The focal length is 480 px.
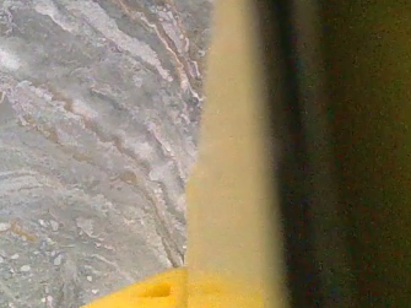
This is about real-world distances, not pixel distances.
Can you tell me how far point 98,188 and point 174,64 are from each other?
0.291 ft

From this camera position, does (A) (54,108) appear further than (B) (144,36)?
No

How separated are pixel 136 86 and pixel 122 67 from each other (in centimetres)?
1.4

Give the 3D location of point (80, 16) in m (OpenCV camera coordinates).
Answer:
(-0.072, -0.079, 0.268)

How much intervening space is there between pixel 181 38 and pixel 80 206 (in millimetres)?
119

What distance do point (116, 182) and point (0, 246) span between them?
0.065m

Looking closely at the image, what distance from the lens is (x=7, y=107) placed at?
242 mm

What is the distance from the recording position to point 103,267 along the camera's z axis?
25.1 cm

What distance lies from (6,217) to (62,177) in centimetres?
3.3

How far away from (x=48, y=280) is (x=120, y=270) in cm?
3.7

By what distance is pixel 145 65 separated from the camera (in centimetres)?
28.2

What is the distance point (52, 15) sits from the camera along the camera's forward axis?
261 millimetres

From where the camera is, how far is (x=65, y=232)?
245mm

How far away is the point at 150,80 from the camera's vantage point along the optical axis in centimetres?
28.1

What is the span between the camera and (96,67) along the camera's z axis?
0.268m

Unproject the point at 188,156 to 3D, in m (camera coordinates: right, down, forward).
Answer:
(-0.010, 0.001, 0.283)

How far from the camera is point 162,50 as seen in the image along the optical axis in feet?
0.946

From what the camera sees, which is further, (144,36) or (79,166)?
(144,36)

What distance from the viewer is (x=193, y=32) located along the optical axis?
30.0 centimetres

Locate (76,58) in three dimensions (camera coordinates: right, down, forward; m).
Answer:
(-0.072, -0.053, 0.263)
